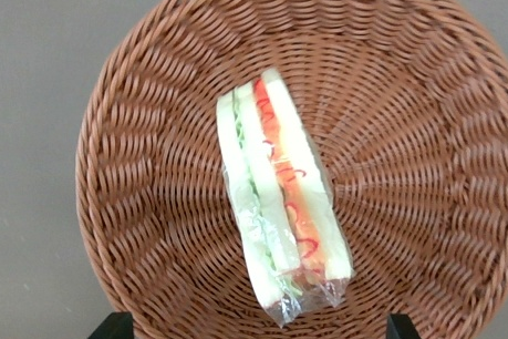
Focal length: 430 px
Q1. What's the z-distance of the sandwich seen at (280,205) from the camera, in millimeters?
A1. Approximately 221 mm.

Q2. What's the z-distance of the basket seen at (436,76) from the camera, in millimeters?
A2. Approximately 291 mm.

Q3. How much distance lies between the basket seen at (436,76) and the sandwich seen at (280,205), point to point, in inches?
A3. Approximately 5.9 in.

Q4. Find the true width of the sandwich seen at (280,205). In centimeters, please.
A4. Approximately 5.2 cm.

